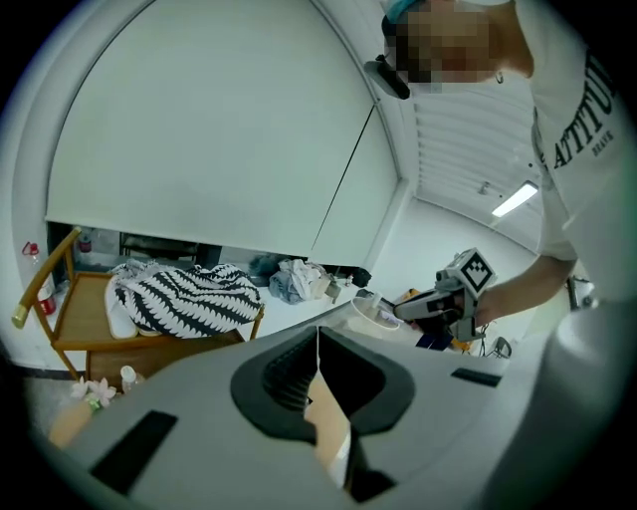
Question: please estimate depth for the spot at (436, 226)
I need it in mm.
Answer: 3036 millimeters.

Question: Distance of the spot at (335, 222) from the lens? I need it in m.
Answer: 1.569 meters.

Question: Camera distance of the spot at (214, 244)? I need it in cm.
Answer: 75.2 centimeters.

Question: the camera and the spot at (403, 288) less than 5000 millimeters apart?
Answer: Yes.

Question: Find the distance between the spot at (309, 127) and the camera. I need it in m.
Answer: 0.843 meters.

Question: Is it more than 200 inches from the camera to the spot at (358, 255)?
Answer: No.

